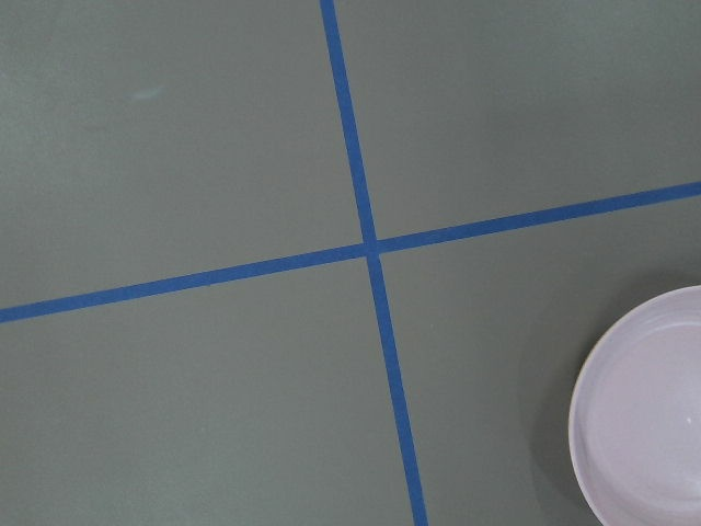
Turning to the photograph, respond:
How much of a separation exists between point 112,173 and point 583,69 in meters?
0.36

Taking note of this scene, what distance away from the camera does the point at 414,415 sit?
37.6 centimetres

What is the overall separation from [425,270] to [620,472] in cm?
20.1

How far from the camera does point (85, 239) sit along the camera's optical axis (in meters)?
0.38

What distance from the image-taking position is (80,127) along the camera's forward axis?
1.239 ft

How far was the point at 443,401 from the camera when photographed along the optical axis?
37.6 centimetres

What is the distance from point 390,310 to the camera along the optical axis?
1.235 ft

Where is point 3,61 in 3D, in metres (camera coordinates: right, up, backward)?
(-0.260, 0.152, -0.378)

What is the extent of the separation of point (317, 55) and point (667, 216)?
286 mm

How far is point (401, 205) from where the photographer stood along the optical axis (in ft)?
1.24

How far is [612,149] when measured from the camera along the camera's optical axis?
0.38 meters

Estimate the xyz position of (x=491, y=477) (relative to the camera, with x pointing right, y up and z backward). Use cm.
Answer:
(10.4, -15.6, -37.5)

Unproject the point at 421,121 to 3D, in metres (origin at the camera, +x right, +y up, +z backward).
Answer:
(0.052, 0.107, -0.377)

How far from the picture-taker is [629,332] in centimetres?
36.1

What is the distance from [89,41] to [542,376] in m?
0.42

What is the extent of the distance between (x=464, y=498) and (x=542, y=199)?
8.96 inches

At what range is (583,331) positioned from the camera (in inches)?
14.77

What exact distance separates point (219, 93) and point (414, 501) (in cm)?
33.4
